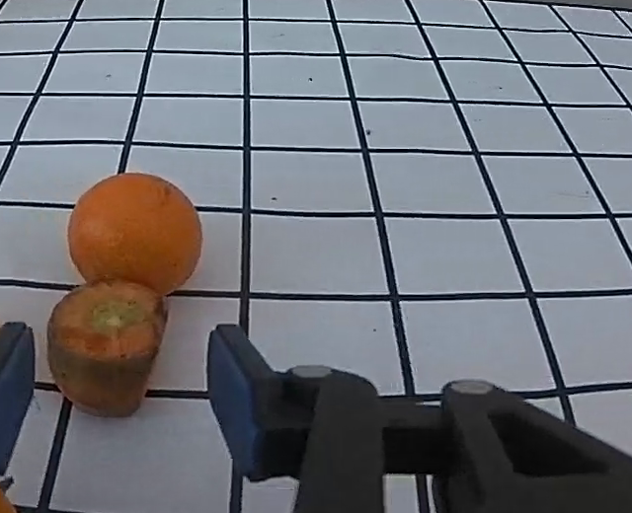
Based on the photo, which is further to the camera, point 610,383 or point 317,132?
point 317,132

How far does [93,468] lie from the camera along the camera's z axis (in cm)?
17.8

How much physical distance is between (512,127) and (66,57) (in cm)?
21.4

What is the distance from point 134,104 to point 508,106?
6.72 inches

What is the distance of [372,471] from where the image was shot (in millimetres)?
77

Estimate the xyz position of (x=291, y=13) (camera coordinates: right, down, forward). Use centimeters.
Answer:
(-1.0, -13.2, 38.8)

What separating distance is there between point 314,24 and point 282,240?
0.173 metres

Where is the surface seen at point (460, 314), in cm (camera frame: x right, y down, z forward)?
(4.7, 1.9, 23.2)

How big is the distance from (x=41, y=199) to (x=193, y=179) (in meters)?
0.057

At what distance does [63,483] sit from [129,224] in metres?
0.074

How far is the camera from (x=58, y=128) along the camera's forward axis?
28.9 centimetres

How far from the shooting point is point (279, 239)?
252 mm

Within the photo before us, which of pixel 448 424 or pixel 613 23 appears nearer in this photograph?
pixel 448 424

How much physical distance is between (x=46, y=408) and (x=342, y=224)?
0.393 ft

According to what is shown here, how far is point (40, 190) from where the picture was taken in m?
0.258

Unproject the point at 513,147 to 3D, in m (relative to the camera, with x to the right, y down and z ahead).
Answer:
(0.086, -0.043, 0.305)

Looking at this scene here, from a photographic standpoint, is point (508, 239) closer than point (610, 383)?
No

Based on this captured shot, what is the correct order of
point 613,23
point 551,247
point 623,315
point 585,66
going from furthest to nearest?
point 613,23
point 585,66
point 551,247
point 623,315

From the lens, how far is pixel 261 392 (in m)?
0.104

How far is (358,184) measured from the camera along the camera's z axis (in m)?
0.277

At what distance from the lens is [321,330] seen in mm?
223

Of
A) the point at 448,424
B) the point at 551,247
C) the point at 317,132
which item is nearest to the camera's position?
the point at 448,424

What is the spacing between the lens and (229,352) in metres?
0.119
